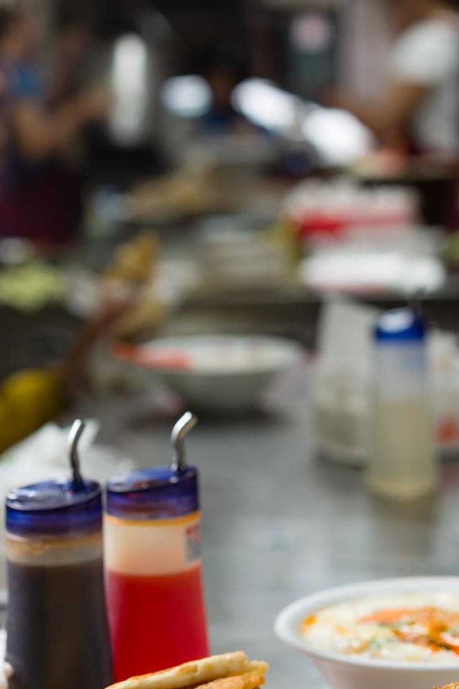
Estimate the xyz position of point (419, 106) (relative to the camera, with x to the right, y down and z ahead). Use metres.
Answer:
(1.00, -1.25, 6.89)

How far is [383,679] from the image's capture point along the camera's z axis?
117 cm

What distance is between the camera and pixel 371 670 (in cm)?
116

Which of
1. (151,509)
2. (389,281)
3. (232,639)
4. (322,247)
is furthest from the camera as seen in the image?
(322,247)

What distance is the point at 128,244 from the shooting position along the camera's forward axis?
17.1 ft

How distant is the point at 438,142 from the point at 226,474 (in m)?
4.95

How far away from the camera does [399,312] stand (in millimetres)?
2286

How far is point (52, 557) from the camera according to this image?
116cm

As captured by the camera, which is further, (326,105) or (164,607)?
(326,105)

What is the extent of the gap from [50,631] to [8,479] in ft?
1.68

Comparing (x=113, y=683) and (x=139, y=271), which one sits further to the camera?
(x=139, y=271)

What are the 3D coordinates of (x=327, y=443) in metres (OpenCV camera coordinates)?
(0.19, 0.19, 2.46)

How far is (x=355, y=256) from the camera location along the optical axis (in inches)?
177

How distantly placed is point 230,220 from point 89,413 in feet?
9.36

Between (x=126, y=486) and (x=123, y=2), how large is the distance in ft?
24.8

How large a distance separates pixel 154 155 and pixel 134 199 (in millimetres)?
1701

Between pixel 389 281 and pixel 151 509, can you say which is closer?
pixel 151 509

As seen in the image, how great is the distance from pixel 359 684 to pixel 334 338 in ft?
4.15

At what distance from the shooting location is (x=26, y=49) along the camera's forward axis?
628 centimetres

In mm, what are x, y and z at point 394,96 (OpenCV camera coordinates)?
(852, -1284, 6779)

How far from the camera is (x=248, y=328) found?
388cm

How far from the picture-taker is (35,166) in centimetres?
634

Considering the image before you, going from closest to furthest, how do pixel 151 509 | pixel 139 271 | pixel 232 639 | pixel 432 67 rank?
pixel 151 509 → pixel 232 639 → pixel 139 271 → pixel 432 67
